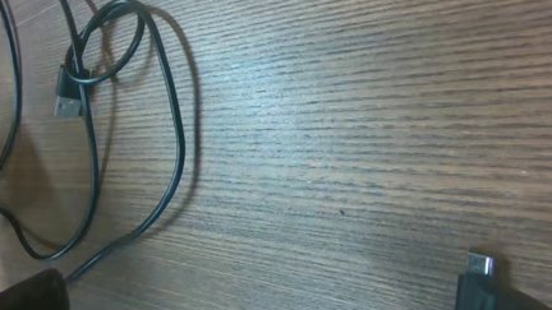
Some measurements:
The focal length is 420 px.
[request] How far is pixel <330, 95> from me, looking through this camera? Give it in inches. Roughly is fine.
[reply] 6
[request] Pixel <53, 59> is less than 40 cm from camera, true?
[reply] Yep.
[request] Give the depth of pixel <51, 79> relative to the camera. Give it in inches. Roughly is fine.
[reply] 10
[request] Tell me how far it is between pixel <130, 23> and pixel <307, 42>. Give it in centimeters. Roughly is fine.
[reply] 10
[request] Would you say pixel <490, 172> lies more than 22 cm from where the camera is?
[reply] Nope.
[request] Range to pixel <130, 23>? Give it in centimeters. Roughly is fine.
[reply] 20
